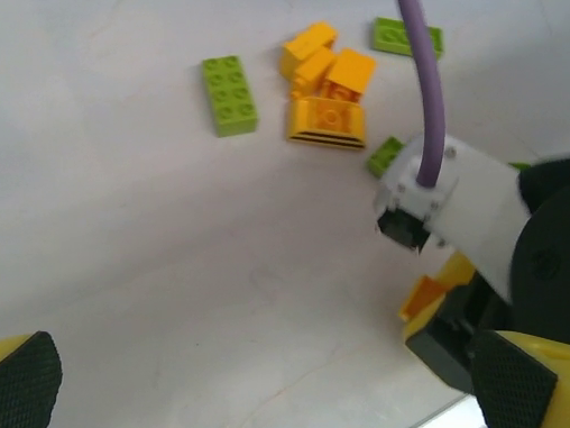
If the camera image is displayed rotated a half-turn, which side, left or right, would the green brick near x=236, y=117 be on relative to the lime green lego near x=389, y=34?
right

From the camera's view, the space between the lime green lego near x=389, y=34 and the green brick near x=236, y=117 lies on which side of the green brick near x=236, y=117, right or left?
right

